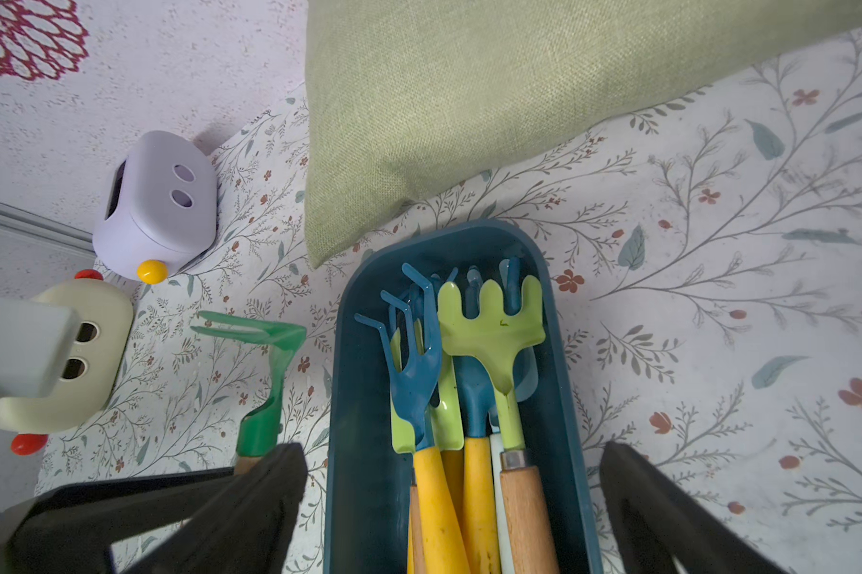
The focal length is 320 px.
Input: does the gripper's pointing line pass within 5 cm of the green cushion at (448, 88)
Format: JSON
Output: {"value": false}
